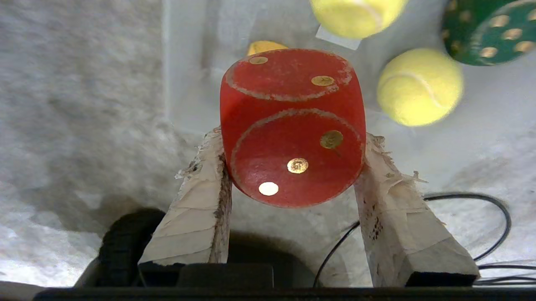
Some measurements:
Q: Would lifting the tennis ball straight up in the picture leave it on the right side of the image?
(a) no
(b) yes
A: b
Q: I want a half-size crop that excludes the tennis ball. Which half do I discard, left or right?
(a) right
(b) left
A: a
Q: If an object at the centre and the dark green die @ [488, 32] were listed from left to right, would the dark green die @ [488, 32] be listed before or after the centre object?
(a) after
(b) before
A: a
